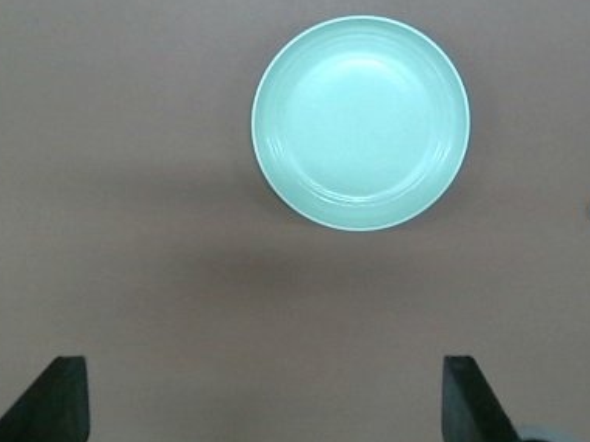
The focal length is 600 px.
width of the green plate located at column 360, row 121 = 7.8 in
